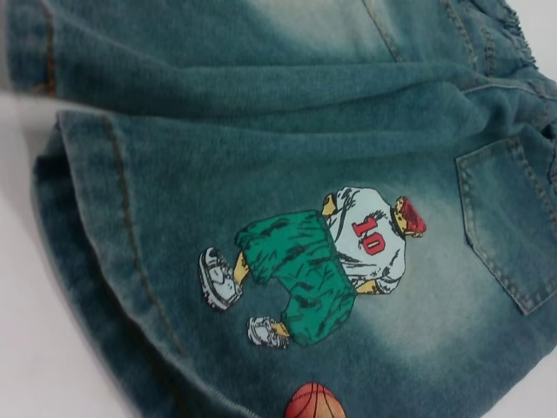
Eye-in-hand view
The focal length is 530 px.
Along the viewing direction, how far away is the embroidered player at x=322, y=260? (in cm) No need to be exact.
About 25 cm

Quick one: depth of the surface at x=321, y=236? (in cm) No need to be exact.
About 26 cm

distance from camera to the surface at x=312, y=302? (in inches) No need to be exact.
About 9 in

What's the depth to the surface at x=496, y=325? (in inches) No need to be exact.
About 13 in

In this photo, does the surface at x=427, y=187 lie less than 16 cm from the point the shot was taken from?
Nope

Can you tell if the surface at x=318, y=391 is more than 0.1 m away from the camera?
Yep

